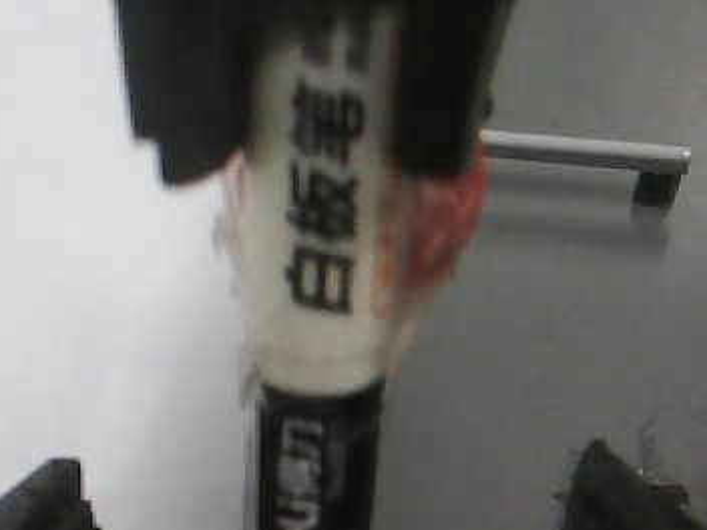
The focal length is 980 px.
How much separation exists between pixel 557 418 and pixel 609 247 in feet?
0.827

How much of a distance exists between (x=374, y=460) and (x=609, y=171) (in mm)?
1301

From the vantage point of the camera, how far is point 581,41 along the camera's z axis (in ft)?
5.008

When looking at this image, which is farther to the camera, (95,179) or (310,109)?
(95,179)

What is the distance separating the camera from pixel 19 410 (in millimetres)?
334

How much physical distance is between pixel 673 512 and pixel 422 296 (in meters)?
0.033

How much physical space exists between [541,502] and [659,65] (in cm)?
70.1

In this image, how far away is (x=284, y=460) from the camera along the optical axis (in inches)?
3.99

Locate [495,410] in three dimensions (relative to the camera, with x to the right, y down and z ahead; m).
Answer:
(0.173, 0.178, 1.198)

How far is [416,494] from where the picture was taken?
3.786ft

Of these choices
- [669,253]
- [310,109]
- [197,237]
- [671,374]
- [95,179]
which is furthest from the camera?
[669,253]

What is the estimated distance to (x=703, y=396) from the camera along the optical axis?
1178 mm

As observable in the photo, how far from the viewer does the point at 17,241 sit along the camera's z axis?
342 mm

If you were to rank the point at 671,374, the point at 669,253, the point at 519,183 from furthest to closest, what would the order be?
the point at 519,183 > the point at 669,253 > the point at 671,374

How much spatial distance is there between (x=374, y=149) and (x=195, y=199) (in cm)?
31.9

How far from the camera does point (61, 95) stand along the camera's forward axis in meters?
0.361

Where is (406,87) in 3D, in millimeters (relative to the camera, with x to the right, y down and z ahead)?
(4, -15, 83)

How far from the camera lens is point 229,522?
391 millimetres

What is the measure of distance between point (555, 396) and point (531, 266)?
7.40 inches

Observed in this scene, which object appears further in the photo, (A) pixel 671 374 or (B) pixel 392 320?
(A) pixel 671 374

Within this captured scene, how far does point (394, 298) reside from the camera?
0.323 ft

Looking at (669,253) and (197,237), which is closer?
(197,237)

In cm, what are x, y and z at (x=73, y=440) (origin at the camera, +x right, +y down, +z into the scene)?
(-10.0, 6.2, 34.7)
